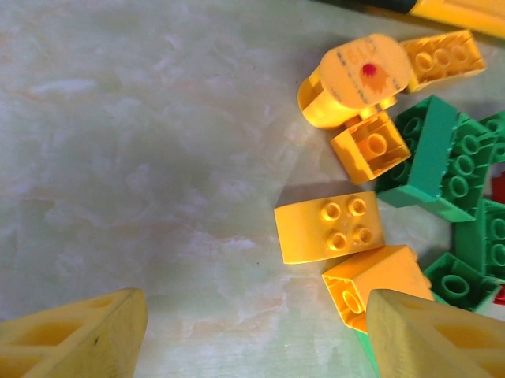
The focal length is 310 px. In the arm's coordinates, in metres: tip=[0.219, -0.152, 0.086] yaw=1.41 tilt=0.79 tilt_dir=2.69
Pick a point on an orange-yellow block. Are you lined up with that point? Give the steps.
Orange-yellow block: at (321, 228)
Going straight down, the gripper lands at: (217, 276)
Offset right in the image ≈ 0.051 m
Offset up in the image ≈ 0.024 m
Image right, in the arm's axes = (cos(yaw), sin(yaw)) = (cos(1.41), sin(1.41)) = (0.160, 0.987)
Image up, in the arm's axes = (-sin(yaw), cos(yaw)) = (-0.987, 0.160)
Move = offset right × image right + offset up × image up = 0.051 × (0.160, 0.987) + 0.024 × (-0.987, 0.160) = (-0.016, 0.054) m
Target = tip + move = (0.219, -0.152) + (-0.016, 0.054) = (0.203, -0.098) m
Distance to move = √((-0.016)² + 0.054²) = 0.056 m
Lined up (within 0.02 m)? 0.056 ≥ 0.02, so no
